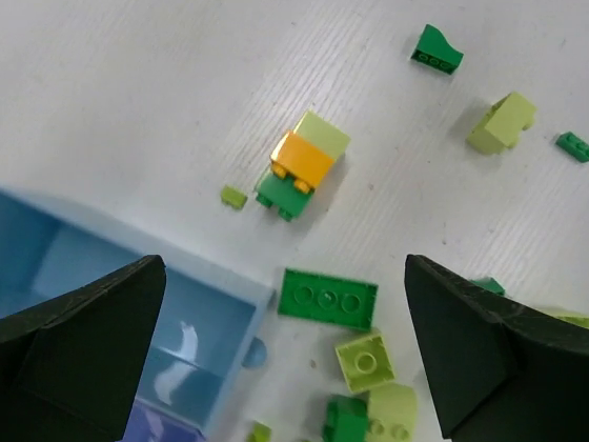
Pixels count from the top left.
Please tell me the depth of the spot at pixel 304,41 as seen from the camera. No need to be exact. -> 294 millimeters
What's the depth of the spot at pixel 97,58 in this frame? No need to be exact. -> 298 millimeters
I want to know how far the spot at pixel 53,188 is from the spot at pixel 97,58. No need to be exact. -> 100 millimeters
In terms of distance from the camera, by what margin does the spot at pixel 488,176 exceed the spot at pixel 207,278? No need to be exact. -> 62 millimeters
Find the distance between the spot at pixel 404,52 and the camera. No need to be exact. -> 292 millimeters
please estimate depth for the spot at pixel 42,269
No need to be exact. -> 289 millimeters
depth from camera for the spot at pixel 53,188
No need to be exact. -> 295 millimeters
